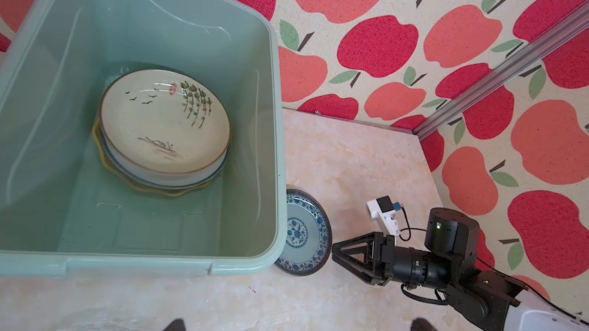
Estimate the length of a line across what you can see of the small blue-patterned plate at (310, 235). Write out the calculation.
Real size ~ 14.1 cm
Opposite edges: (300, 275), (312, 197)
Apparent size = sqrt((312 - 300)**2 + (275 - 197)**2) = 79 px
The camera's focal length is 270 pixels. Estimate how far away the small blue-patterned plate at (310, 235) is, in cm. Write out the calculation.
Depth = focal length * real size / apparent size = 270 * 14.1 / 79 = 48.2 cm
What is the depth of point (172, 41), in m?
0.434
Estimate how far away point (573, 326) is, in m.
0.322
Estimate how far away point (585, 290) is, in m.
0.575
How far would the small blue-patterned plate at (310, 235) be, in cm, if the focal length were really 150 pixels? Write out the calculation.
Depth = focal length * real size / apparent size = 150 * 14.1 / 79 = 26.8 cm
